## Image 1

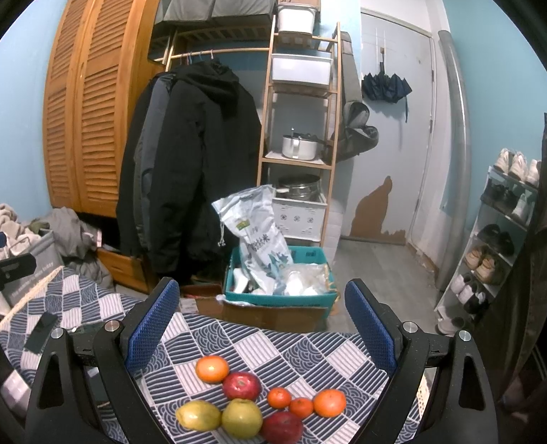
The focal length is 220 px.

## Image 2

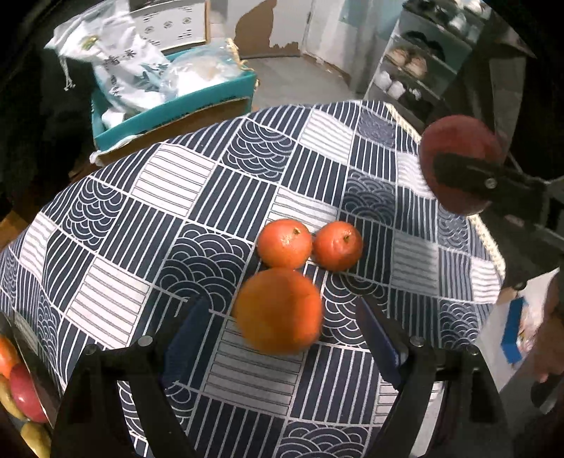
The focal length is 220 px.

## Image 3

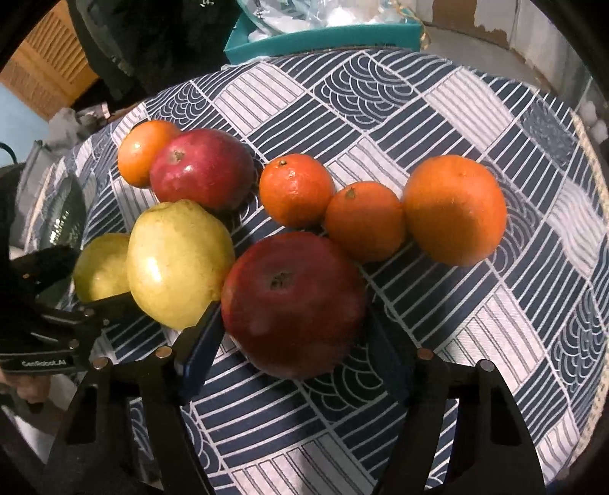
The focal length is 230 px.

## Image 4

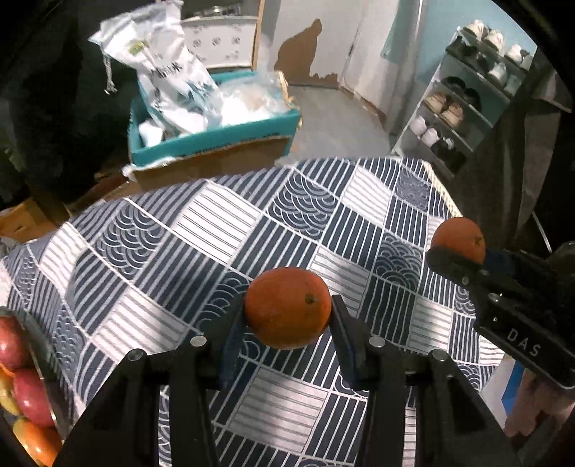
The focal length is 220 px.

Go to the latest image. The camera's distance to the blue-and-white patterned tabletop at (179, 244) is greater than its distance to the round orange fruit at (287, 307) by 12.0 cm.
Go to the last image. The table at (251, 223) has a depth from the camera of 24.2 cm.
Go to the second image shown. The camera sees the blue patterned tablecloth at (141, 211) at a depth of 18.8 cm.
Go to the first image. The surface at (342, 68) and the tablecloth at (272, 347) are 100.8 cm apart.
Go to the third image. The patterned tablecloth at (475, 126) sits 13.6 cm from the camera.
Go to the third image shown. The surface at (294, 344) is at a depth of 8.2 cm.
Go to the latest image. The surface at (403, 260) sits 26.4 cm from the camera.
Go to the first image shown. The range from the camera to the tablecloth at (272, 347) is 43.2 cm.
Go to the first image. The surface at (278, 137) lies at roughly 105.9 cm from the camera.
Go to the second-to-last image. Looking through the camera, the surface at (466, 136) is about 13.8 cm away.
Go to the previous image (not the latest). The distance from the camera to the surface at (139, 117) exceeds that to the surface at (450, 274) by 11.4 cm.
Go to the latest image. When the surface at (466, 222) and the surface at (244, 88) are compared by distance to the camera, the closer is the surface at (466, 222).
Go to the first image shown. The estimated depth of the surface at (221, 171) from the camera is 69.5 cm.
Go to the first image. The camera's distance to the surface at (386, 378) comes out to 34.8 cm.
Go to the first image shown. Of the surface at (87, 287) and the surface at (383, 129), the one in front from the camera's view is the surface at (87, 287).
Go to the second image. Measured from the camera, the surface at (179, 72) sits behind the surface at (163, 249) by 12.8 cm.
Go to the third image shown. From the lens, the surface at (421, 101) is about 15.0 cm away.
